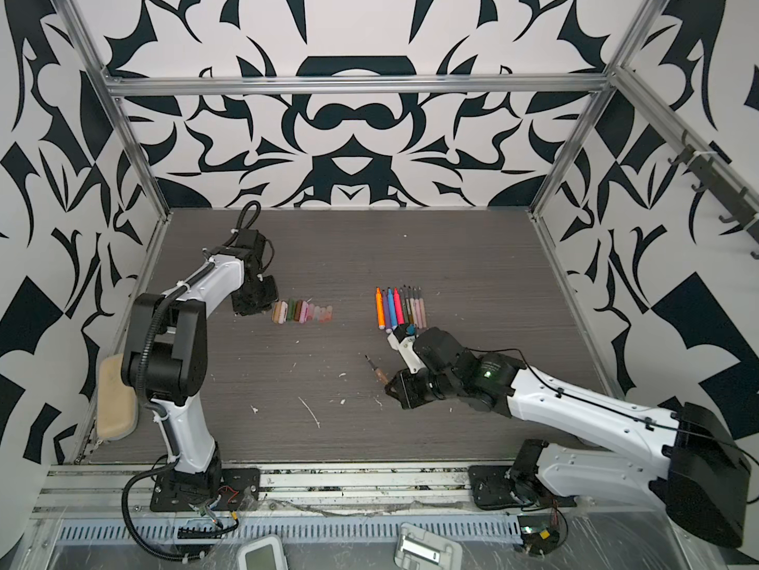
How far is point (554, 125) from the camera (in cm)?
105.4
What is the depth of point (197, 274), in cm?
60.9
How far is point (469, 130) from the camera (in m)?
1.07
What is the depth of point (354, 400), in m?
0.86
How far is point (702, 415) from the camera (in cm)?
44.1
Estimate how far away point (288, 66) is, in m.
0.94
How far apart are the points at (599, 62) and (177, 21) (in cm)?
96.9
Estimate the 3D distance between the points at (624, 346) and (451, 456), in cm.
48.8
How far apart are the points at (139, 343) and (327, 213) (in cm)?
81.9
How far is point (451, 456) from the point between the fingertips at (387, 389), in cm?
18.5
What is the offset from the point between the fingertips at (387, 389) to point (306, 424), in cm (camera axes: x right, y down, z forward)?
-16.7, 8.6, 3.8
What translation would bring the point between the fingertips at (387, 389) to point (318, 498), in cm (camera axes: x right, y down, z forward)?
-13.8, 18.5, -5.4
